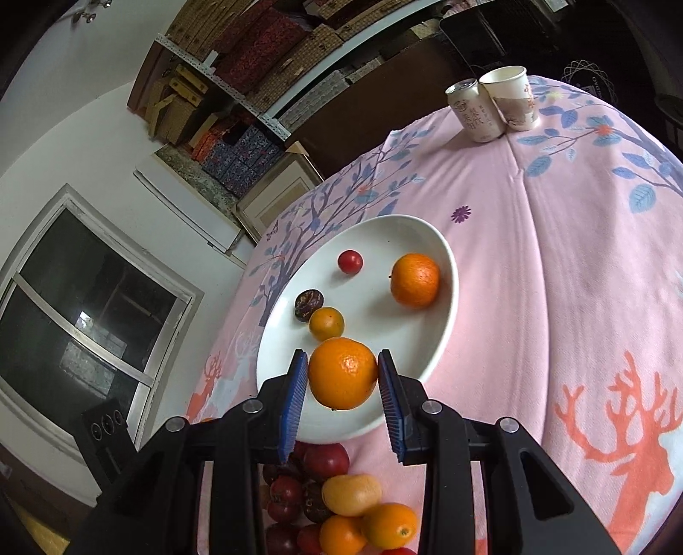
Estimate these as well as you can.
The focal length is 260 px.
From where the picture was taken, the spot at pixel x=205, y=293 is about 136 centimetres away.
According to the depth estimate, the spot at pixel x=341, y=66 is 87 centimetres from the camera.
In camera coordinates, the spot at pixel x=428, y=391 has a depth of 19 centimetres.
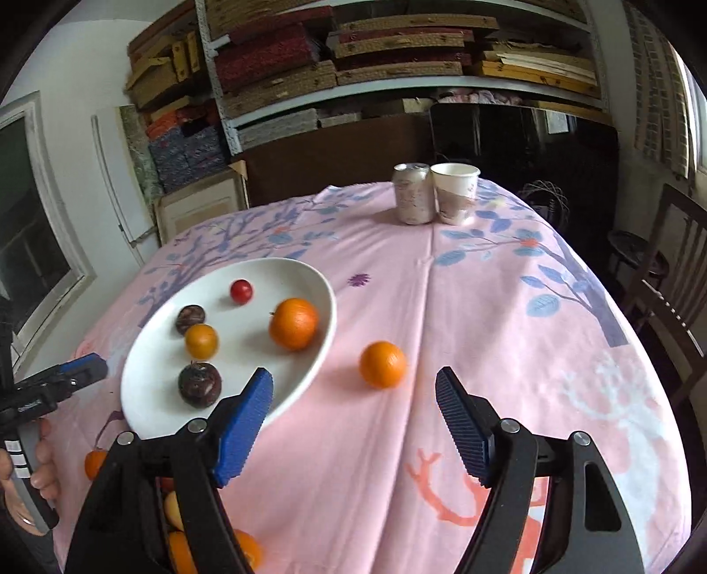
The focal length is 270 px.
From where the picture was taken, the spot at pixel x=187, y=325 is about 28 centimetres away.
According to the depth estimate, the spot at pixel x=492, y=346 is 20 centimetres from the camera.
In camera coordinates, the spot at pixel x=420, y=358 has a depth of 22 centimetres.
